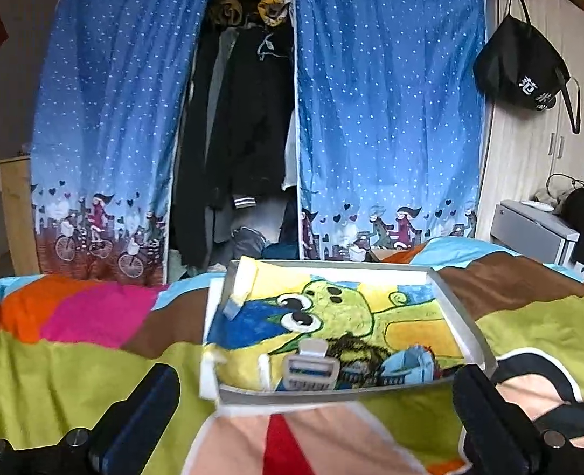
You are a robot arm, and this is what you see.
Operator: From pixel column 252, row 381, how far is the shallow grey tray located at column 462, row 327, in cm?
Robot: 31.9 cm
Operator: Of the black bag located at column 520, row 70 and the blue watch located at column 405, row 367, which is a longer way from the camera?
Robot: The black bag
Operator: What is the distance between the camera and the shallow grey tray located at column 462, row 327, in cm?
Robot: 43.9 cm
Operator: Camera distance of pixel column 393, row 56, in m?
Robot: 0.940 m
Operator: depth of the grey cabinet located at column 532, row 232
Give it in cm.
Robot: 90.4 cm
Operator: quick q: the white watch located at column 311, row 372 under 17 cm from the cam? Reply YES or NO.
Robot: NO
